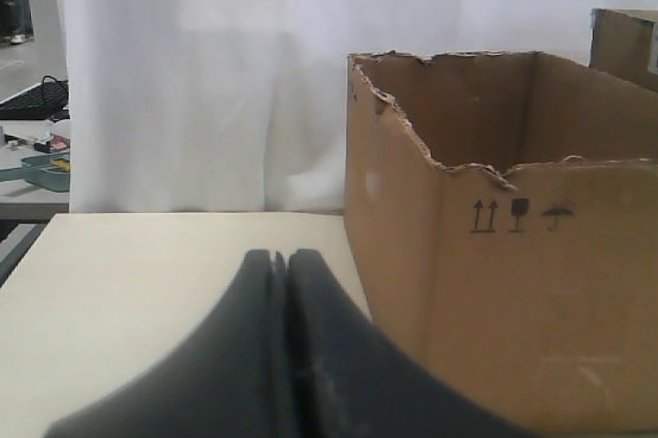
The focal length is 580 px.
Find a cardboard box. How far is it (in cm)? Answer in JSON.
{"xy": [632, 43], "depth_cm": 50.7}
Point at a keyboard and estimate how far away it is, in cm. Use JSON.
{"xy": [32, 105], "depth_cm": 115.4}
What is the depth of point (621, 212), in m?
0.331
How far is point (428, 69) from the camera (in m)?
0.634
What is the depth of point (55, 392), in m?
0.427
